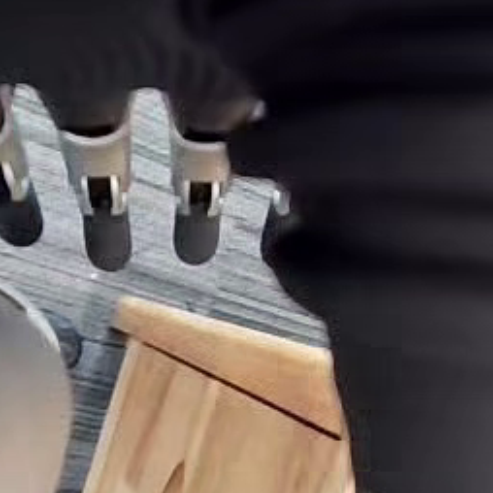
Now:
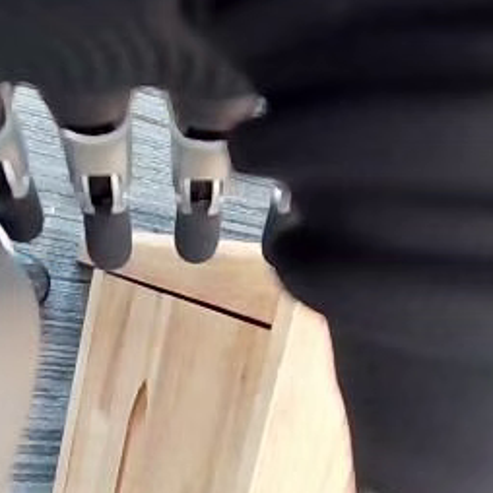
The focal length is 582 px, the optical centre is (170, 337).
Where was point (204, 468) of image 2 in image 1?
out of view
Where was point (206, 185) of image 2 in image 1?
on the gripper
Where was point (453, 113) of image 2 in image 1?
on the gripper
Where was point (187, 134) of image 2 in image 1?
on the gripper
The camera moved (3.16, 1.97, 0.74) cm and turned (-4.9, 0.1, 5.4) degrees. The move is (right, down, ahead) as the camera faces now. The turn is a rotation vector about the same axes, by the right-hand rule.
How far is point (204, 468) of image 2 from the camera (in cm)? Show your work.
Same point in image 1: out of view, so can't triangulate
Depth ≈ 29.7 cm
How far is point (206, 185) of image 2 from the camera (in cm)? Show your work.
Same point in image 1: it moves with the camera, so can't triangulate
Depth ≈ 14.7 cm
